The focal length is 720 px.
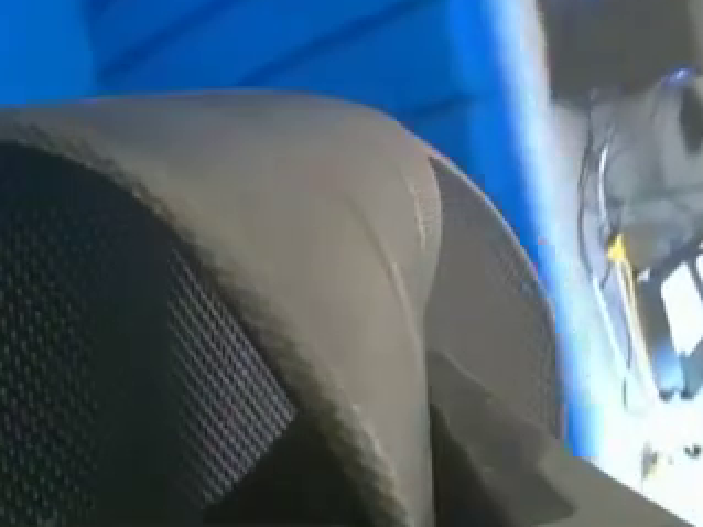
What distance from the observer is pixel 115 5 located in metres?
0.279

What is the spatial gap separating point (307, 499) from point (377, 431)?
0.43 inches

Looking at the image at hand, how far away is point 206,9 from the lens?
251 millimetres

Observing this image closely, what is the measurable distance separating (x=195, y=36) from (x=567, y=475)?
0.749 feet

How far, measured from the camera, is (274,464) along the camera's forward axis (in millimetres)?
67

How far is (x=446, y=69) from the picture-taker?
0.658ft

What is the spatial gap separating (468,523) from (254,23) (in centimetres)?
20.7

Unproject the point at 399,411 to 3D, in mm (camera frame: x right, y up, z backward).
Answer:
(5, -16, -75)

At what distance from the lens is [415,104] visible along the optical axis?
20.8 cm

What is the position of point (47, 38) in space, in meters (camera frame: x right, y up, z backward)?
(-0.125, 0.092, -0.283)

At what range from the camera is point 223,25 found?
9.73 inches

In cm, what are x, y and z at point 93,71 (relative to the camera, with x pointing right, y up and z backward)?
(-11.0, 8.2, -29.6)

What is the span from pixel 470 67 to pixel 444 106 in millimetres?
13

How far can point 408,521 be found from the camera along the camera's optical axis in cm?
6.9

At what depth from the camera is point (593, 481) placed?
0.215 ft

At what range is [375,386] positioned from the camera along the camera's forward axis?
0.237 ft
